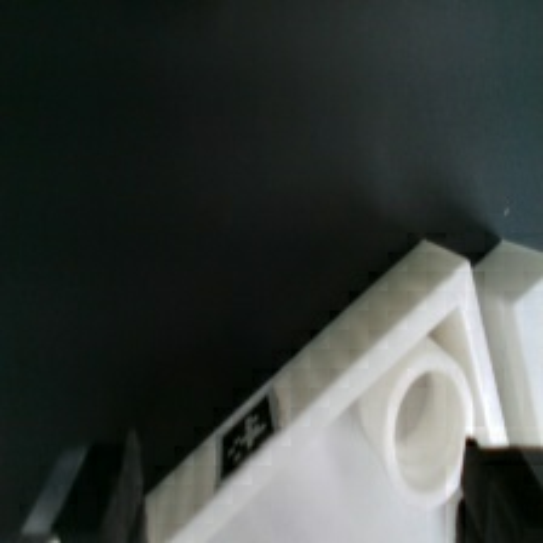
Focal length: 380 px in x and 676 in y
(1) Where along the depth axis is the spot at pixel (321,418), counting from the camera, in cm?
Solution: 12.7 cm.
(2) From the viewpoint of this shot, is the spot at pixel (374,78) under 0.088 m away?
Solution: No.
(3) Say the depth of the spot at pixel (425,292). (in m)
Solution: 0.131 m.
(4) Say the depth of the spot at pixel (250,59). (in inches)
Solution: 5.6 in.
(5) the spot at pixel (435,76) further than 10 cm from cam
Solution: Yes.
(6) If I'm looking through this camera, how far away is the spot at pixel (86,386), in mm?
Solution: 146 mm.
